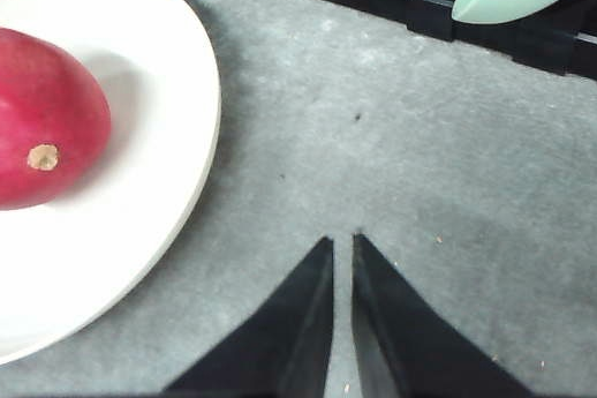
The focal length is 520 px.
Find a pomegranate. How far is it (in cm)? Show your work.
Pixel: (36, 110)
Opposite edges: (36, 39), (36, 203)
Apparent size = 203 - 39 = 164 px
Physical size ≈ 6.9 cm
Depth = focal length * physical size / apparent size = 520 * 6.9 / 164 = 21.9 cm
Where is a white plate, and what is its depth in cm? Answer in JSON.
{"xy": [46, 268], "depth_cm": 23.7}
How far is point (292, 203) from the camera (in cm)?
22.5
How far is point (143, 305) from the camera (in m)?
0.221
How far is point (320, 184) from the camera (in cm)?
22.6
